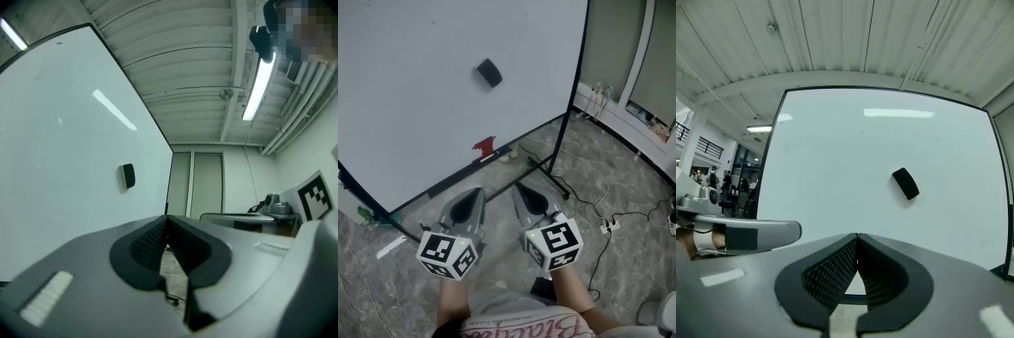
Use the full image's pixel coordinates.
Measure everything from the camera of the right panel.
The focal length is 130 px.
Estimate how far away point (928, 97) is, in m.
0.517
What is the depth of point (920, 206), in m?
0.421
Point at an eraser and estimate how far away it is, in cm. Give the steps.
Position in the image: (906, 183)
Opposite edges: (896, 170), (915, 196)
Span in the image = √((915 − 896)² + (196 − 170)²) = 32 px
Real span ≈ 11.0 cm
Distance from the camera = focal length × real span ÷ span in the image = 130 × 11.0 ÷ 32 = 44.7 cm
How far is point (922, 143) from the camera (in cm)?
46.9
